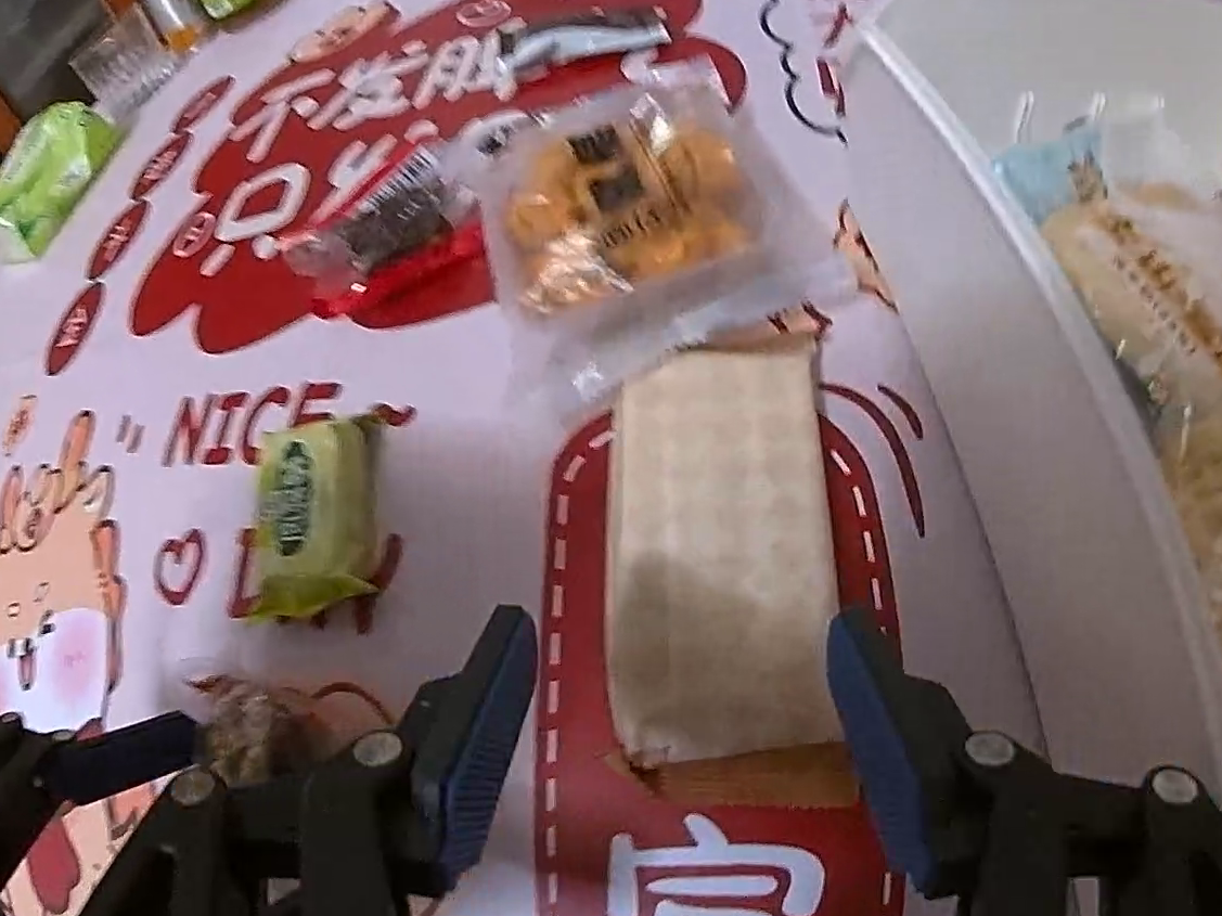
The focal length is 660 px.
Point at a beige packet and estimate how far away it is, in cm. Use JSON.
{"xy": [723, 558], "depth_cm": 16.3}
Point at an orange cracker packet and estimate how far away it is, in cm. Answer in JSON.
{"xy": [615, 211], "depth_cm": 18.5}
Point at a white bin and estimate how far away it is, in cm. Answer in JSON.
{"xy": [951, 244], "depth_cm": 14.0}
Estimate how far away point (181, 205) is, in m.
0.289
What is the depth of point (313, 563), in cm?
17.0
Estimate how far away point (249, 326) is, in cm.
23.6
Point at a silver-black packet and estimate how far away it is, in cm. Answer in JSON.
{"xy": [593, 33], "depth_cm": 27.6}
